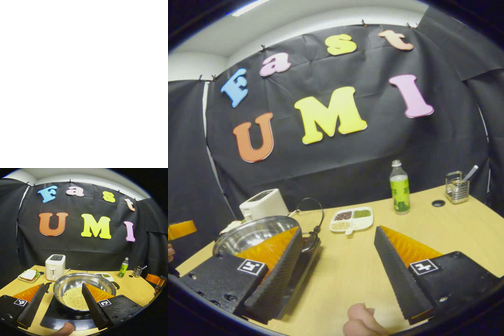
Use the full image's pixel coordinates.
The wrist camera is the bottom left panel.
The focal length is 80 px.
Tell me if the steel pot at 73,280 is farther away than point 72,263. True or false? False.
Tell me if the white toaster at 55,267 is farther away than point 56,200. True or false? False.
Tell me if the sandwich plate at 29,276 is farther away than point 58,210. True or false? False.
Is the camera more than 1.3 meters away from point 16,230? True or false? False.
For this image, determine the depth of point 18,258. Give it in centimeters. 55.6 centimeters.
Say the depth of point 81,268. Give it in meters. 0.781 meters.
